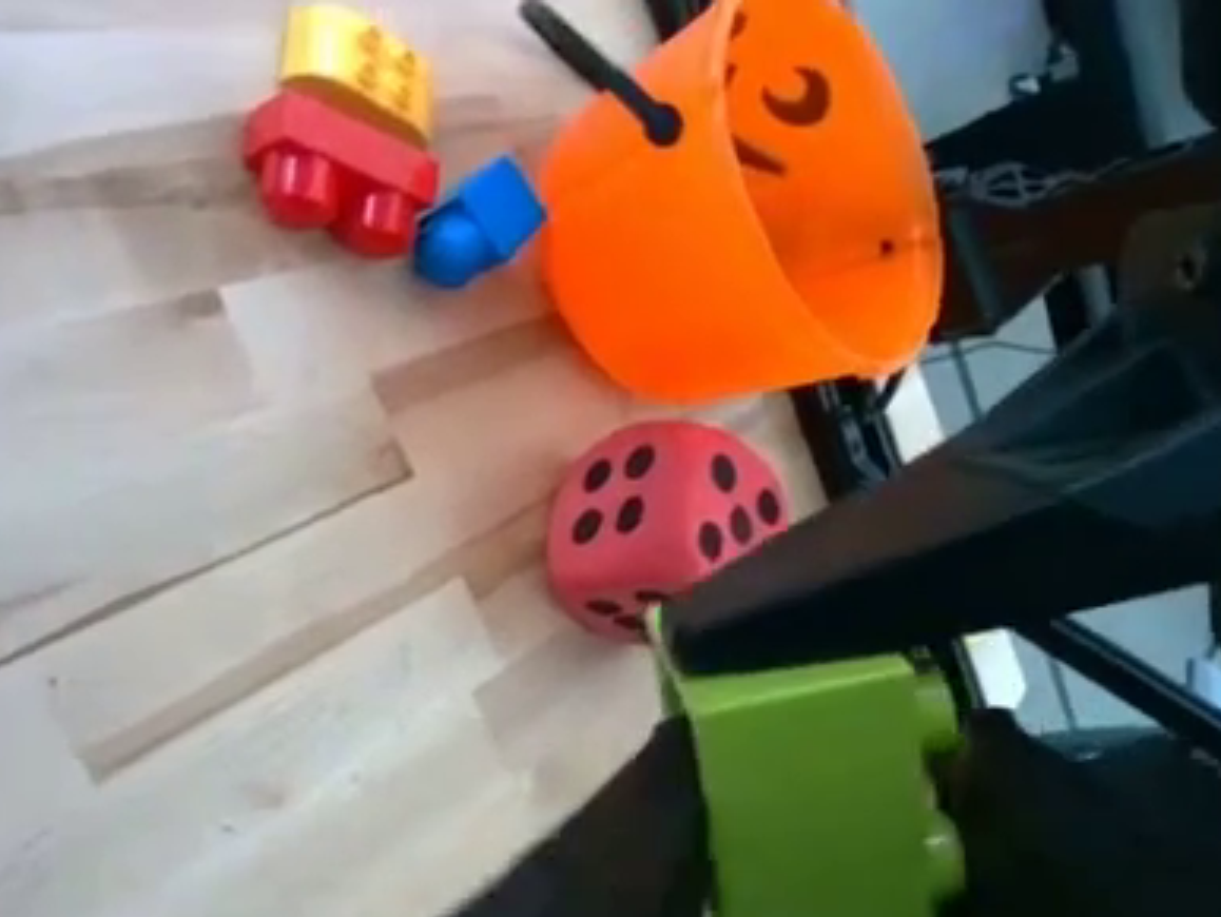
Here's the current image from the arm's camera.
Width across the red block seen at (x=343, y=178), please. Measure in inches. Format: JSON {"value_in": 1.7}
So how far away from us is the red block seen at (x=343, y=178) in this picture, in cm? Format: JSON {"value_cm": 37.7}
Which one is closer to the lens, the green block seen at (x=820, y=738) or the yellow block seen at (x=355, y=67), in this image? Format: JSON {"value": "green block"}
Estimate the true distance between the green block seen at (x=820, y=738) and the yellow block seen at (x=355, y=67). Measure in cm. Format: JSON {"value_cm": 39.5}
